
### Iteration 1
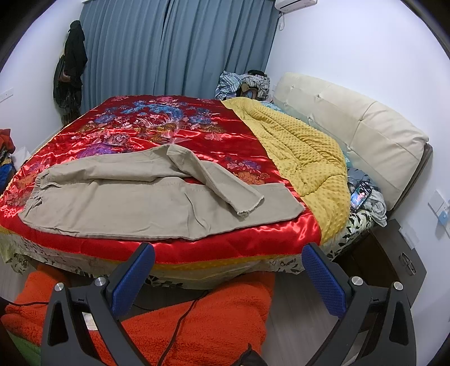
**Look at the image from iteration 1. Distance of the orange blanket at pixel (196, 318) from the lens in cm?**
25.2 cm

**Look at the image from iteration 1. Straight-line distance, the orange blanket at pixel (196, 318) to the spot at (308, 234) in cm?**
36.0 cm


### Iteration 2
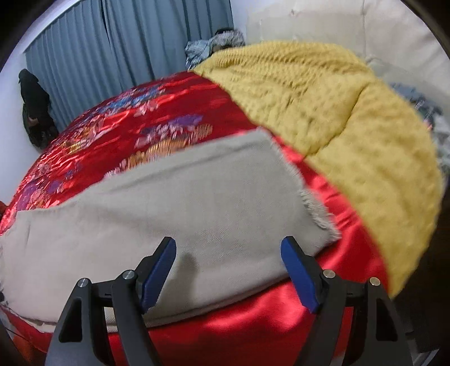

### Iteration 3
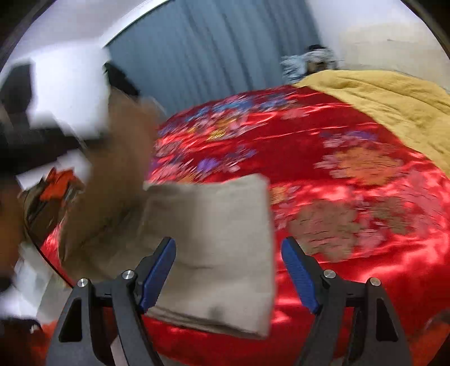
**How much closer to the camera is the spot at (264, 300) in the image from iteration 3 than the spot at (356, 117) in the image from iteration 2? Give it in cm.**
3.1 cm

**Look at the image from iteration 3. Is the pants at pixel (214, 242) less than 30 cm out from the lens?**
Yes

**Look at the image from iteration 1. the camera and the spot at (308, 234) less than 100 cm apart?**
Yes

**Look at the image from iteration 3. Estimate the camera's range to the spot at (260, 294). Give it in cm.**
13.0 cm

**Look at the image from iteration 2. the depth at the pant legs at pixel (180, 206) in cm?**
14.0 cm

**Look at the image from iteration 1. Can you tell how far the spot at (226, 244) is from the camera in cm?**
38.0 cm

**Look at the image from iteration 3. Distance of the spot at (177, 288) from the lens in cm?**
15.8 cm

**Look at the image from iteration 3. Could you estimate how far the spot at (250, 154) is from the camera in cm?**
37.7 cm

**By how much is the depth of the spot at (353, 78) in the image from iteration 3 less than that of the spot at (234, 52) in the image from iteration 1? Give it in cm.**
141.0 cm

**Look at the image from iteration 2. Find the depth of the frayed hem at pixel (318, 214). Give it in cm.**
12.1 cm

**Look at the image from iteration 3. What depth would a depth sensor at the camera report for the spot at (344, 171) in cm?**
23.3 cm

